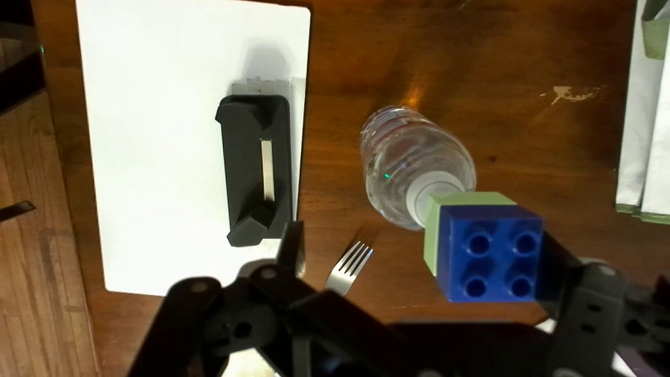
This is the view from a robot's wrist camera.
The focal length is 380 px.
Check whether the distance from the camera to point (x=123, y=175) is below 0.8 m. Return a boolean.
true
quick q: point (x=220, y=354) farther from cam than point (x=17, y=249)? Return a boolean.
false
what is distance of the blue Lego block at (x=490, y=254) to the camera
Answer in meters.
around 0.131 m
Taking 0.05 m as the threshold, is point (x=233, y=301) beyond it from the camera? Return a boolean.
true
